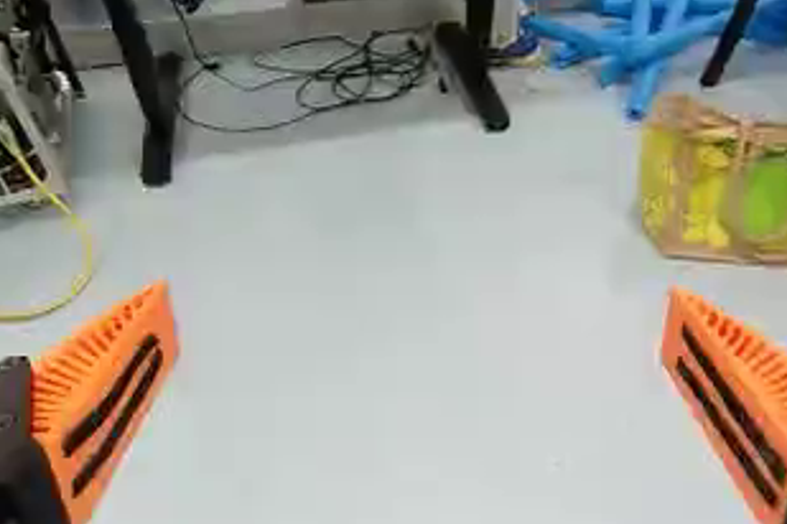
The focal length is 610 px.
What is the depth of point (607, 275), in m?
1.28
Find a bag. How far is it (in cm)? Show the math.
Pixel: (734, 189)
Opposite edges: (778, 262), (779, 122)
Size in the image = sqrt((779 - 778)**2 + (262 - 122)**2) = 140 px
Actual size ~ 30.5 cm
Distance from the camera = focal length * actual size / size in the image = 610 * 30.5 / 140 = 132.9 cm
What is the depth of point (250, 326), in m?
1.18
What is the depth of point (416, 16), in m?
2.05
